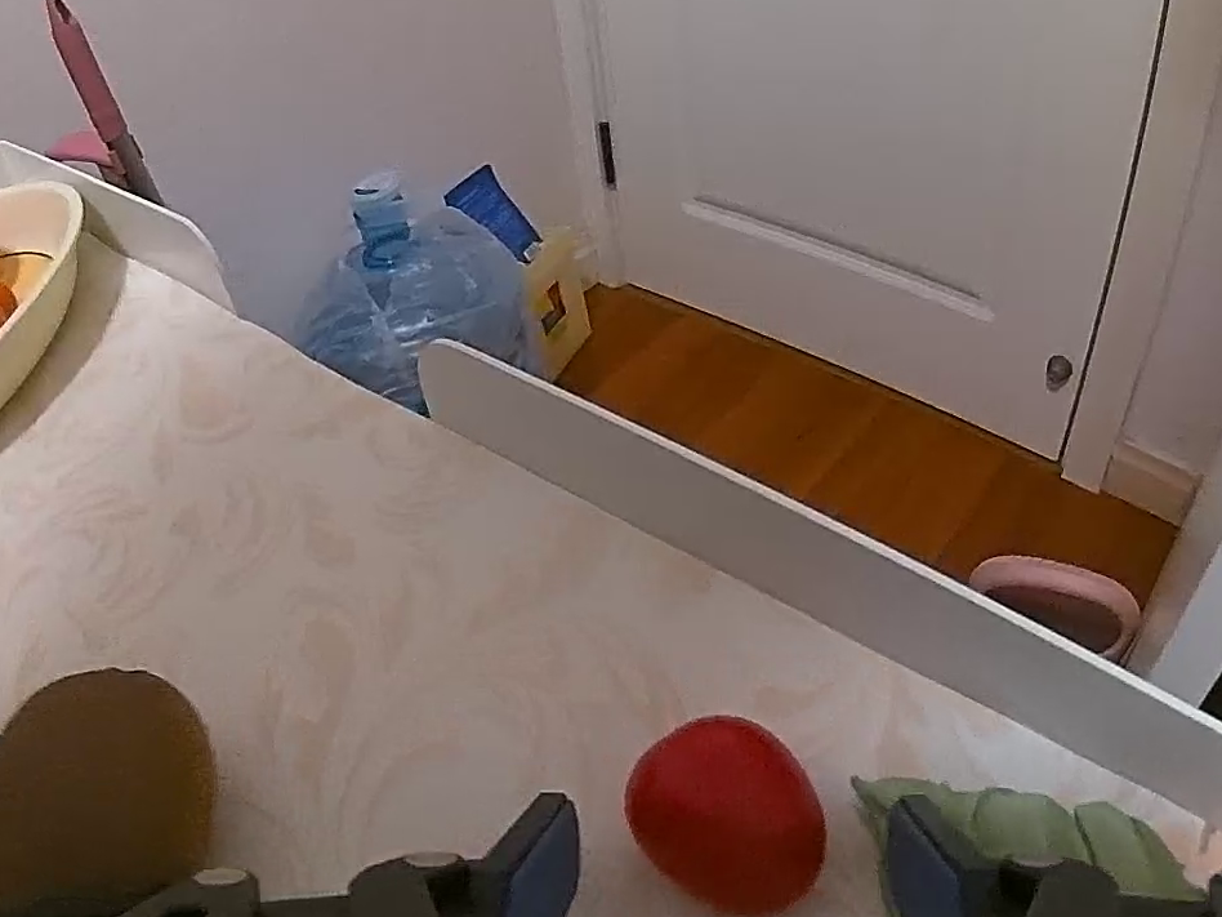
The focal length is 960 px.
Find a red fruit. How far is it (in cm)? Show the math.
Pixel: (725, 810)
Edges: (668, 735), (792, 901)
Size in pixels = √((792 − 668)² + (901 − 735)²) = 207 px
True size ≈ 3.5 cm
Distance from the camera = focal length × true size / size in pixels = 960 × 3.5 / 207 = 16.2 cm
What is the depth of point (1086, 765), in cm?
16.2
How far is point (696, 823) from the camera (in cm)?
15.3
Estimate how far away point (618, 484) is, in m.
0.200
